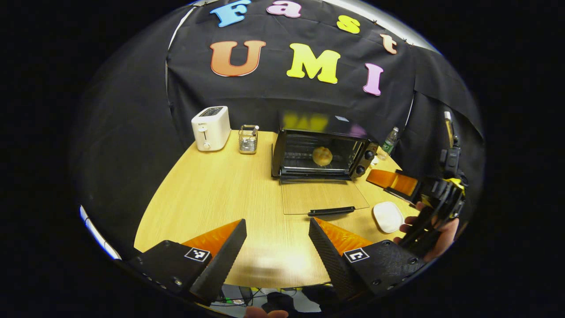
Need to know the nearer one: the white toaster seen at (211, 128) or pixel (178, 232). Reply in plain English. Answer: Weighing the white toaster seen at (211, 128) against pixel (178, 232) for camera distance, the nearer is pixel (178, 232).
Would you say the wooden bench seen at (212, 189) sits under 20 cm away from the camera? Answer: No
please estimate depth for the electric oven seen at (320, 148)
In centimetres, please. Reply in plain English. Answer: The photo places the electric oven seen at (320, 148) at a depth of 44.2 cm.
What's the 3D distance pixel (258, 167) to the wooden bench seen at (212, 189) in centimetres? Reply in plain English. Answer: Straight-line distance, pixel (258, 167) to the wooden bench seen at (212, 189): 17.7 cm.
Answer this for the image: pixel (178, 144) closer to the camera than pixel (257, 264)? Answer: No
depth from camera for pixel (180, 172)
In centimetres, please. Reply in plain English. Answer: The depth of pixel (180, 172) is 40.0 cm.
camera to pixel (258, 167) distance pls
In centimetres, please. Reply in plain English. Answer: The camera sees pixel (258, 167) at a depth of 47.6 cm.
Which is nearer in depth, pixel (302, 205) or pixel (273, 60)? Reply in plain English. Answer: Pixel (302, 205) and pixel (273, 60) differ in depth, and the closer of them is pixel (302, 205).
